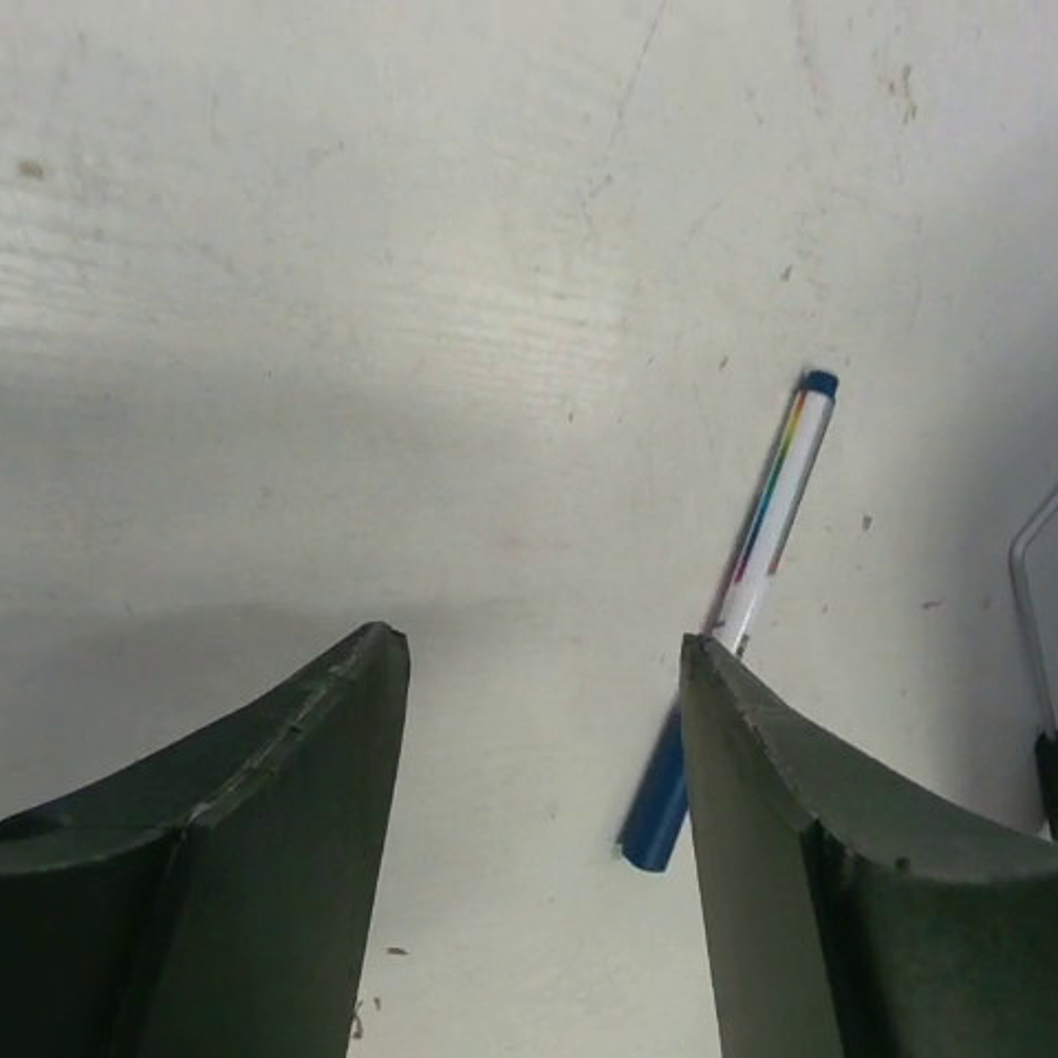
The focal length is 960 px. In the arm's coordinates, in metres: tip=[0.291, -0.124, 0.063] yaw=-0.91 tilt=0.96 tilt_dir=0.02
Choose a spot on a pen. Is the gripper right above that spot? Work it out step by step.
Pen: at (655, 816)
Going straight down, the gripper lands at: (364, 588)
Error right in the picture ~ 0.080 m
Error up in the picture ~ -0.073 m
Picture right, in the arm's axes = (cos(yaw), sin(yaw)) = (cos(-0.91), sin(-0.91)) = (0.614, -0.790)
Picture up, in the arm's axes = (-sin(yaw), cos(yaw)) = (0.790, 0.614)
Move = error right * picture right + error up * picture up = 0.080 * (0.614, -0.790) + (-0.073) * (0.790, 0.614) = (-0.009, -0.108) m
Goal = tip + move = (0.291, -0.124) + (-0.009, -0.108) = (0.282, -0.232) m
Length of the move = sqrt((-0.009)**2 + (-0.108)**2) = 0.108 m
Lined up (within 0.02 m)? 0.108 >= 0.02, so no
